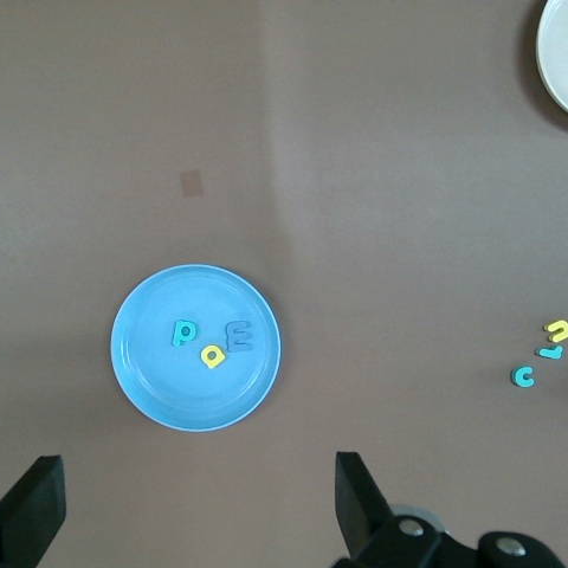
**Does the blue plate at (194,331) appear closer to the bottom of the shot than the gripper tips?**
no

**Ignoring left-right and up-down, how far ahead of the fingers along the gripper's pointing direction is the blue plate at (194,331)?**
0.382 metres

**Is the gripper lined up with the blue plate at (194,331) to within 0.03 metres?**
no

